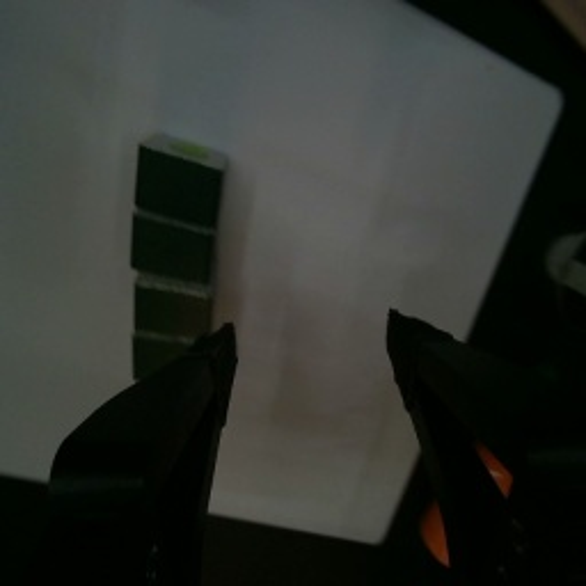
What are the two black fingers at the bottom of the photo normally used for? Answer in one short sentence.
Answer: They are used to grip and pick up objects.
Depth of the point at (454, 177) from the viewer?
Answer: 23.0 cm.
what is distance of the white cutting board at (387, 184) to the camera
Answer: 22.6 cm.
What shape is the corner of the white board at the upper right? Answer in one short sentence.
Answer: The corner is rounded.
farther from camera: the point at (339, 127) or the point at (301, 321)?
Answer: The point at (301, 321).
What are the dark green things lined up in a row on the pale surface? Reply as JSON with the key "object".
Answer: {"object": "blocks"}
